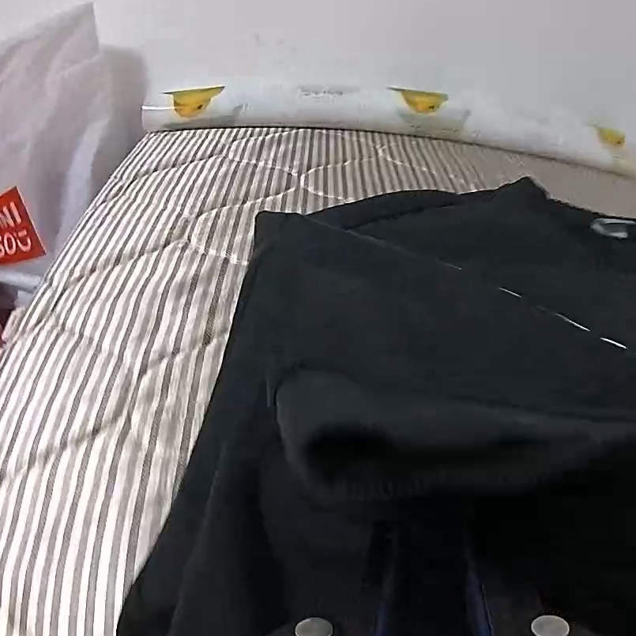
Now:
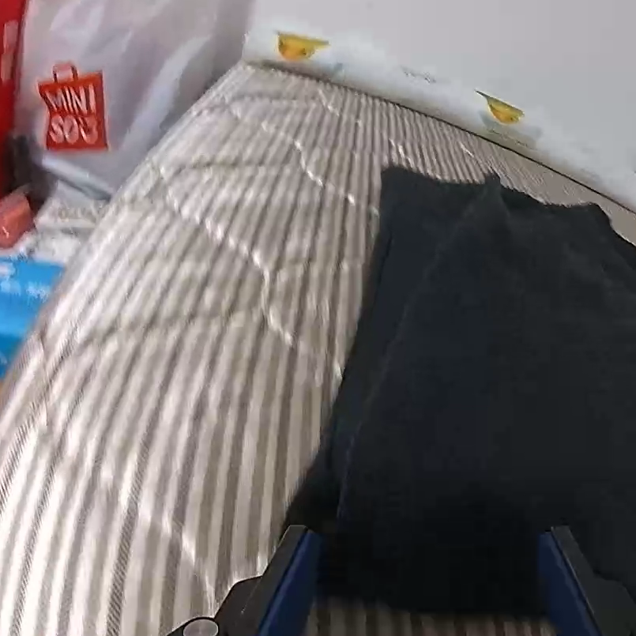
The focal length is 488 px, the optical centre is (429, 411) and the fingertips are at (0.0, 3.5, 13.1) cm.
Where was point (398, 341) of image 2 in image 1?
[234, 425]
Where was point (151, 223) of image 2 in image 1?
[38, 349]
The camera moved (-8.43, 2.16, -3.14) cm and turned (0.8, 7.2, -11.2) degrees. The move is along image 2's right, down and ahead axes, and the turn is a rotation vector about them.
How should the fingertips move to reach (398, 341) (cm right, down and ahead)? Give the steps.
In image 1: (234, 425)
Lens distortion: small
Without the rotation = (234, 425) rotated by (-0.8, -7.2, 11.2) degrees = (159, 386)
Parallax in x = 159 - 398 = -239 px
Pixels from centre = 159 - 429 = -270 px
Depth = (focal length × move right - pixels from centre × move ahead) / parallax = (488 × (-8.43) - (-270) × (-3.14)) / (-239) = (-4113.84 - 847.8) / (-239) = -4961.64 / (-239) = 20.8 cm
Right of the camera = (x - centre x) × depth / focal length = (398 - 429) × 20.8 / 488 = -1.3 cm
Down from the camera = (y - centre y) × depth / focal length = (341 - 411) × 20.8 / 488 = -3.0 cm
From the fingertips = (right, down, depth) - fingertips = (-1.3, -3.0, 20.8) - (0.0, 3.5, 13.1) = (-1.3, -6.5, 7.7) cm
If I closed now, would that point be between the fingertips? no
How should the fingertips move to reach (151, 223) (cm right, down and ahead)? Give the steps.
In image 1: (38, 349)
Lens distortion: too large to triangulate
Depth ≈ 20.3 cm
Right of the camera ≈ -14.0 cm
Down from the camera ≈ -9.5 cm
From the fingertips = (right, down, depth) - fingertips = (-14.0, -9.5, 20.3) - (0.0, 3.5, 13.1) = (-14.0, -13.0, 7.2) cm
If I closed now, would that point be between the fingertips? no
